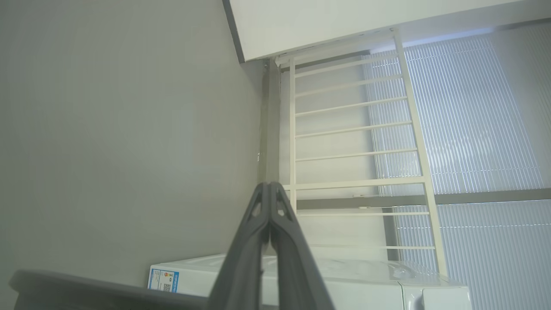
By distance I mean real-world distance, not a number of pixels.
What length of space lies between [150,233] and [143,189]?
12.9cm

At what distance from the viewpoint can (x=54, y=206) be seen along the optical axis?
40.7cm

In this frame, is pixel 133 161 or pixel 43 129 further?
pixel 133 161

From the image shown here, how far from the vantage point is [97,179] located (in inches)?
19.42

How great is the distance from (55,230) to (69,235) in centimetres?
2.9

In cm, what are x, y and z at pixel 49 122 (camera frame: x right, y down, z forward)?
(-47.2, -5.7, 41.7)

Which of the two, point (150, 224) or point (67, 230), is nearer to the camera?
point (67, 230)

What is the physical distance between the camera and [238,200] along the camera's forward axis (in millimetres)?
1054

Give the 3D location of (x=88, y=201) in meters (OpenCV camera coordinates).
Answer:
(-0.428, 0.118, 0.468)

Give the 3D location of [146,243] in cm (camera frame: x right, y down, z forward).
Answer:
(-36.4, 26.3, 58.6)

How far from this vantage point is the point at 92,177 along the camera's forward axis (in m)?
0.484

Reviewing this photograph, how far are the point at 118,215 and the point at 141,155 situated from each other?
17.1cm

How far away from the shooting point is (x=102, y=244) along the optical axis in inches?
19.05

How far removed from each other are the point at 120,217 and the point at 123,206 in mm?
27

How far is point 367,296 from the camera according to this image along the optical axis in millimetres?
390

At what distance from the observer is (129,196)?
56.0 cm

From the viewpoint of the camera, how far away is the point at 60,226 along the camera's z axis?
413 millimetres

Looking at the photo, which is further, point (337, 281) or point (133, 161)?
point (133, 161)

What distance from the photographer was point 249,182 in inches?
46.03

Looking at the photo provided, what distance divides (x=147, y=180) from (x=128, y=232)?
147 millimetres

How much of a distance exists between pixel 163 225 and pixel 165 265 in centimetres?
11.8
